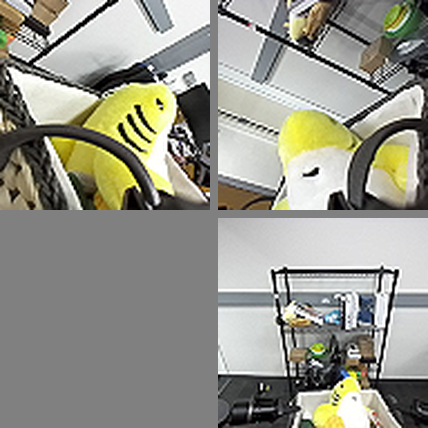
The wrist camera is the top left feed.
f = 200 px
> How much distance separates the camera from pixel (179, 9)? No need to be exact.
1.6 m
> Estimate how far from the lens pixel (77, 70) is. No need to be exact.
2.0 m
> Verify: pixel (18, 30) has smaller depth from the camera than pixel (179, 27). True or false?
true
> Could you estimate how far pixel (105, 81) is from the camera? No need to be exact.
1.9 m
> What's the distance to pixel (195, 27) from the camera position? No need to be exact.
1.8 m
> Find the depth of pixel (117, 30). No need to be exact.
1.6 m
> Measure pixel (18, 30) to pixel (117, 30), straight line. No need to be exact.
0.8 m
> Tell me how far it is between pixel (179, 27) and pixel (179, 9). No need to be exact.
0.2 m
